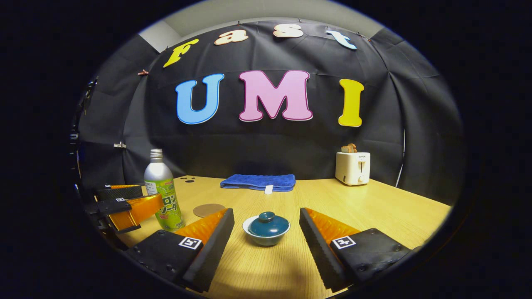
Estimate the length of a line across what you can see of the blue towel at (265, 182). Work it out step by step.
Actual size ≈ 35.7 cm
Edge pixels: (220, 183), (295, 182)
Size in the image = √((295 − 220)² + (183 − 182)²) = 75 px
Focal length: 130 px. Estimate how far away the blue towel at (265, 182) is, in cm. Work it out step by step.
Depth = focal length × actual size ÷ size in the image = 130 × 35.7 ÷ 75 = 61.9 cm
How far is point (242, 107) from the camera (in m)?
0.635
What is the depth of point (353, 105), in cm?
57.6
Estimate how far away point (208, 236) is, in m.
0.081
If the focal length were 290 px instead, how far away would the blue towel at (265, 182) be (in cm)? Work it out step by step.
Depth = focal length × actual size ÷ size in the image = 290 × 35.7 ÷ 75 = 138.0 cm
